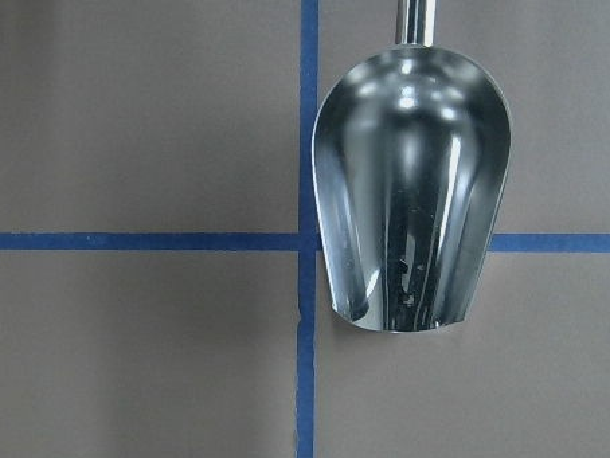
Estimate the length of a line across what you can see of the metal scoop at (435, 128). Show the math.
Physical size ≈ 9.4 cm
Edges: (313, 128), (509, 128)
Size in the image = 509 − 313 = 196 px
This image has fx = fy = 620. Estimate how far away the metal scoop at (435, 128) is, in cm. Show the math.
Depth = focal length × physical size / size in the image = 620 × 9.4 / 196 = 29.7 cm
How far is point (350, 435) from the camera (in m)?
0.346
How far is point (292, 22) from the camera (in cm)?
35.6
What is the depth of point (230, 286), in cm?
35.4
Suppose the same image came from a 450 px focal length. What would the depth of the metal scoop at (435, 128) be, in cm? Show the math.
Depth = focal length × physical size / size in the image = 450 × 9.4 / 196 = 21.6 cm
